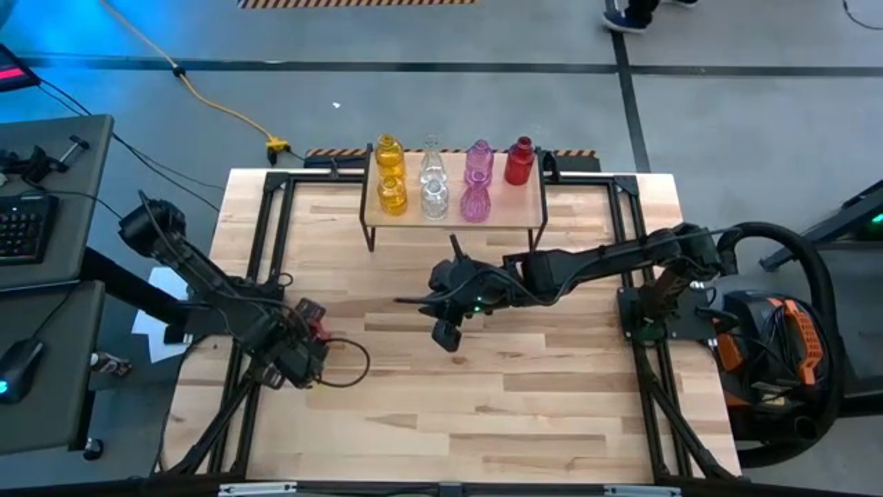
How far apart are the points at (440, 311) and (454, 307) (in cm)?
2.7
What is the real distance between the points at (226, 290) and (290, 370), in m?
0.17
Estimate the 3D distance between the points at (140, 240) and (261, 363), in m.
0.28
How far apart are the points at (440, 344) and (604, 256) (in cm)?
29.2
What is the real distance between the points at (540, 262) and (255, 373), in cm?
58.1
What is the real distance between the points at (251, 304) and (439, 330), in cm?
30.1
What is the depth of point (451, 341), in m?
0.72
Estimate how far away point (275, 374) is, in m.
0.84
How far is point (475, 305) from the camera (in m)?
0.73
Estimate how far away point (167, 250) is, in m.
0.66
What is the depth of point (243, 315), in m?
0.69
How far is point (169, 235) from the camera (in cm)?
67.0
